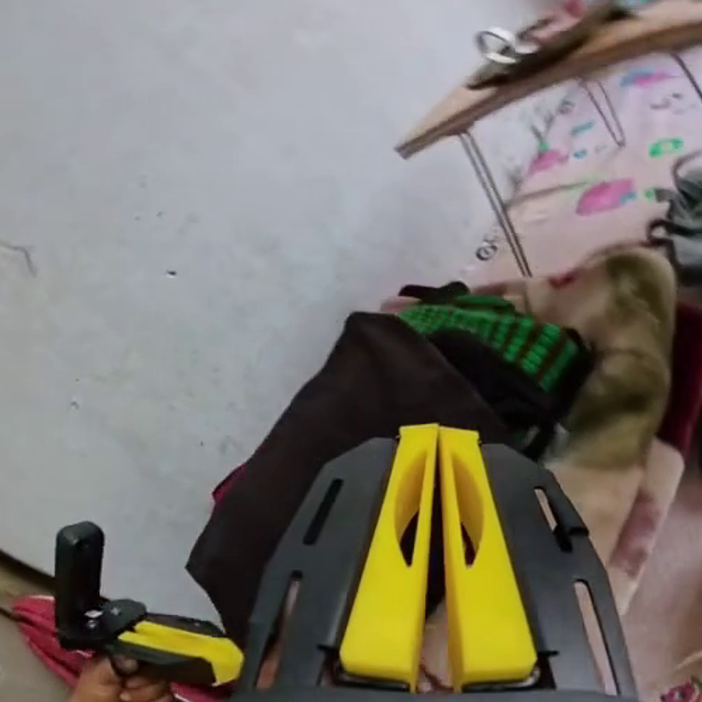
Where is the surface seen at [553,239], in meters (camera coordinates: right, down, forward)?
(0.489, -0.295, 0.887)

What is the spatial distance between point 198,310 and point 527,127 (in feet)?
4.040

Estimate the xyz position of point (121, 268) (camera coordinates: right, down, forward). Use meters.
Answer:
(-0.436, -0.167, 0.694)

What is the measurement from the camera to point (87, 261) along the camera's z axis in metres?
0.660

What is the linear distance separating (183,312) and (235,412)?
0.743 ft

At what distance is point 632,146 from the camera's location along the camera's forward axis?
33.84 inches

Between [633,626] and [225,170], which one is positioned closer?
[633,626]

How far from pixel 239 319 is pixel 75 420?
1.246 ft

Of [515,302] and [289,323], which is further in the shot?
[289,323]

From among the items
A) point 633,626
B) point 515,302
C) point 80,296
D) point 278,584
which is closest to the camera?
point 278,584

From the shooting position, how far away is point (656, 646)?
0.250m

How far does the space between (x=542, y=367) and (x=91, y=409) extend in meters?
0.756

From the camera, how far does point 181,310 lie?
0.754m

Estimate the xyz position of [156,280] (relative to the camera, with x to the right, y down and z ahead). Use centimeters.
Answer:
(-37.6, -14.5, 72.8)

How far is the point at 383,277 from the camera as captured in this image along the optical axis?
0.975 meters

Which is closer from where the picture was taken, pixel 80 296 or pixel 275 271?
pixel 80 296

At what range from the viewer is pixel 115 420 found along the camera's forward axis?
0.693m

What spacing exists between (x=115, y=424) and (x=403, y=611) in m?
0.791

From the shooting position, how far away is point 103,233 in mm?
672

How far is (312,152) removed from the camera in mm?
873

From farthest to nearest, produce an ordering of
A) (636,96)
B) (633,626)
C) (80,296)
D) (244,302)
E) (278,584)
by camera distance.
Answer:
(636,96) > (244,302) > (80,296) > (633,626) > (278,584)

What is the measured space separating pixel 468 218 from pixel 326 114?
1.625 feet

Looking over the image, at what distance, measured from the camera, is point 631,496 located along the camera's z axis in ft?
0.916
